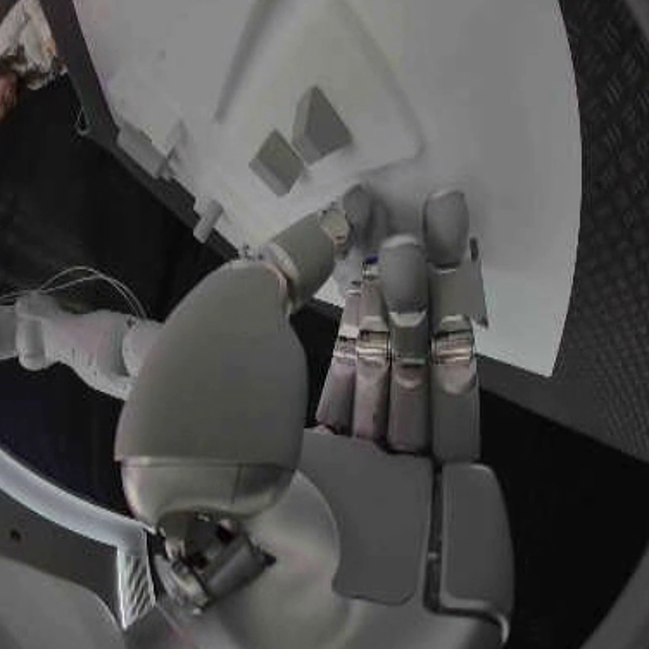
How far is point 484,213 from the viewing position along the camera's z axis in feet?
0.261

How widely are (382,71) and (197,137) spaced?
6.00 inches

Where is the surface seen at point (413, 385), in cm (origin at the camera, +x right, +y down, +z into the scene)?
(3.3, 1.8, 8.3)

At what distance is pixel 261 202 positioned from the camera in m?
0.179

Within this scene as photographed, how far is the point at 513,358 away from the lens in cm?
15.1

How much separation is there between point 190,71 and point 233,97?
1.22 inches

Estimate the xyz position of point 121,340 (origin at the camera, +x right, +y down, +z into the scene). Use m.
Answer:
(-0.309, 0.027, 0.278)

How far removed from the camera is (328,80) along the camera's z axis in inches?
2.46

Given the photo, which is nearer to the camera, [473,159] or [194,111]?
[473,159]

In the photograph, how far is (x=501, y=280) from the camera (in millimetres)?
102

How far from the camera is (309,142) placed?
0.068 meters

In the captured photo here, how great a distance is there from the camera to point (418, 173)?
0.084 meters

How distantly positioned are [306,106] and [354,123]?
0.019 metres

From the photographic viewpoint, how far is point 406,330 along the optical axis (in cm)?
8.4

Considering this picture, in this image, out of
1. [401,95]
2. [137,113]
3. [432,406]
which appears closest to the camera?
[401,95]

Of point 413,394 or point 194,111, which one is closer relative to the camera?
point 413,394

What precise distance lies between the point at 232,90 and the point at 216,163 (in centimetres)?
9.4

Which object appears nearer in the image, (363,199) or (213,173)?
(363,199)

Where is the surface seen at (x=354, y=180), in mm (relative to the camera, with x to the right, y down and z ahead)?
(16, -57, 108)

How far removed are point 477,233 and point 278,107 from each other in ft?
0.324

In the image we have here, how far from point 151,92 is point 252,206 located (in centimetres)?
11.6

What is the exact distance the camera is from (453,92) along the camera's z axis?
0.164ft

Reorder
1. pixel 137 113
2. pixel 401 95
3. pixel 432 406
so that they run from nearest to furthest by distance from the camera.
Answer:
pixel 401 95 → pixel 432 406 → pixel 137 113
